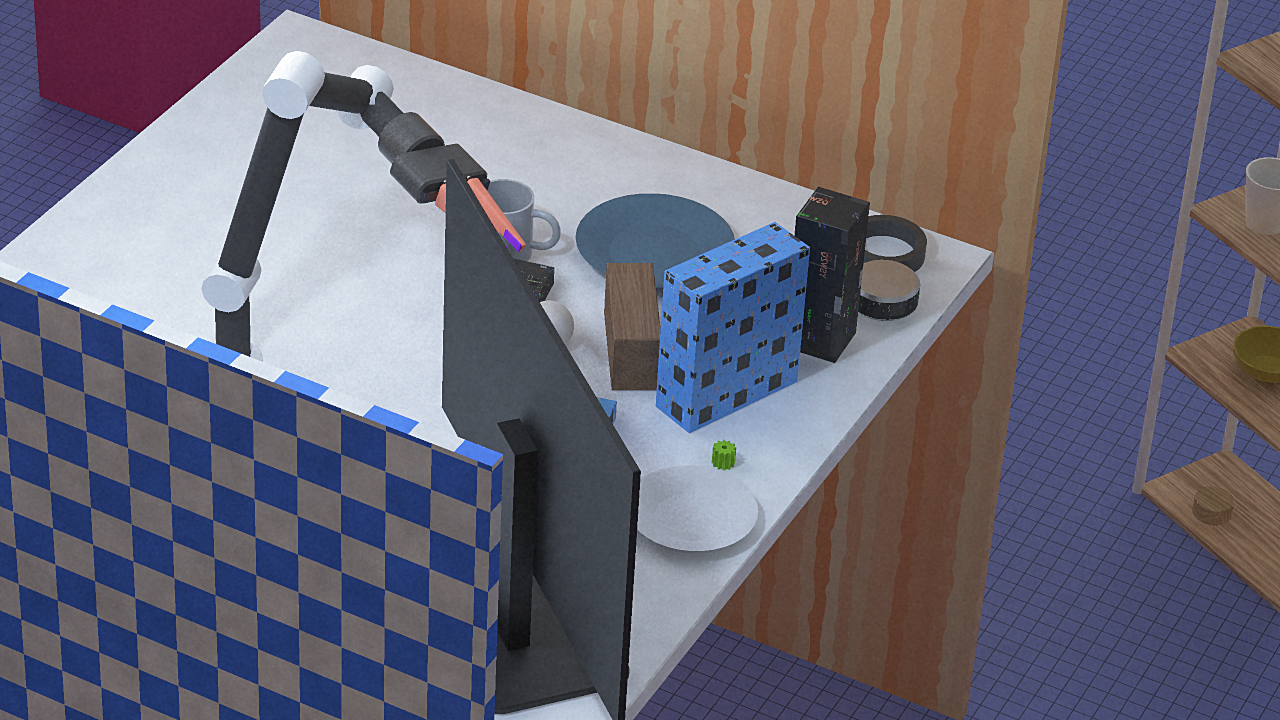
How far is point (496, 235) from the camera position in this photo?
3736mm

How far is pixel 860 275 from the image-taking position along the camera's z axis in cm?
430.7

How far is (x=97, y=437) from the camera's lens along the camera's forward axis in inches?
137.40

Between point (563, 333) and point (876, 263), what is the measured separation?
16.22 inches

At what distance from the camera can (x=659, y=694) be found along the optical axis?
16.827ft

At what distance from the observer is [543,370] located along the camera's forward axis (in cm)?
365.6

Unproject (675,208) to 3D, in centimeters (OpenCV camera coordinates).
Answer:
(4.4, -18.8, 452.6)

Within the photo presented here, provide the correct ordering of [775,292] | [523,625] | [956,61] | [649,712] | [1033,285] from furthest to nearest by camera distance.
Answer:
[1033,285] > [649,712] > [956,61] > [775,292] > [523,625]

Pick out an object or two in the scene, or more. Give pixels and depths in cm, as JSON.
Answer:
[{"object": "monitor", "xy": [544, 475], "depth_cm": 372.3}, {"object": "plate", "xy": [650, 232], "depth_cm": 450.2}]

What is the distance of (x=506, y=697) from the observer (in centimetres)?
382.4

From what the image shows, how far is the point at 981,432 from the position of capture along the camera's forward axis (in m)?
4.812

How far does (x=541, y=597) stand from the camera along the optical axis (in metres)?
3.951

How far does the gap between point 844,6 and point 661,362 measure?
2.010 feet

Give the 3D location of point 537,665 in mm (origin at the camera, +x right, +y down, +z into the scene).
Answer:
(-109, 324, 3865)

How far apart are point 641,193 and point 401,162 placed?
1.786 feet

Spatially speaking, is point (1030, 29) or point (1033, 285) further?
point (1033, 285)

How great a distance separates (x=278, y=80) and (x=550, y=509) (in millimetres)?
580

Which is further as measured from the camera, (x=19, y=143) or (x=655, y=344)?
(x=19, y=143)
